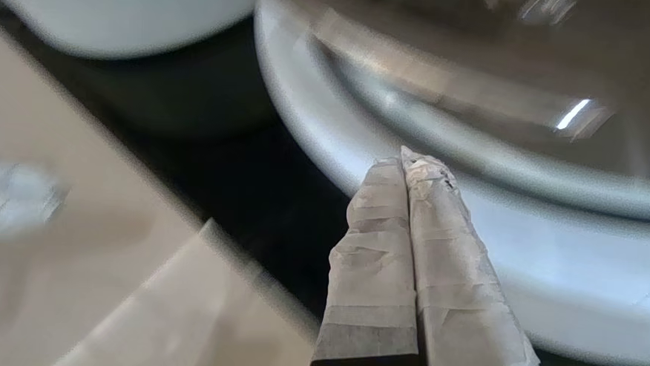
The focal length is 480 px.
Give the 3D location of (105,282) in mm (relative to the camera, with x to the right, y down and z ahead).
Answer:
(-134, 61, 302)

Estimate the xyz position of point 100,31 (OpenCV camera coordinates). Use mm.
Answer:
(-176, -120, 394)

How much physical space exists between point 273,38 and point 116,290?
19.1cm

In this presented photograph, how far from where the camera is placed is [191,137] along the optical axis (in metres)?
0.348

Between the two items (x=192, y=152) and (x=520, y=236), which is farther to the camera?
(x=192, y=152)

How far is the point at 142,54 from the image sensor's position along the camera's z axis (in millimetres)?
421

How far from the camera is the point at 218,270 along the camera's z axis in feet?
0.919

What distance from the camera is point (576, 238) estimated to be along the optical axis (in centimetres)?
13.0

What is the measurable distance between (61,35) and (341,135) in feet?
1.168

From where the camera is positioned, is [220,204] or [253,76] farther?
[253,76]

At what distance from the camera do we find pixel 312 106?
173mm

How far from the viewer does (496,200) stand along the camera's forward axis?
14.3 centimetres

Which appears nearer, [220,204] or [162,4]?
[220,204]

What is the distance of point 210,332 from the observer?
0.260 m

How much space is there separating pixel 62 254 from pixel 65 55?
0.216 m

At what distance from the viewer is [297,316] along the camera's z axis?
0.817ft

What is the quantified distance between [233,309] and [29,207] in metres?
0.118
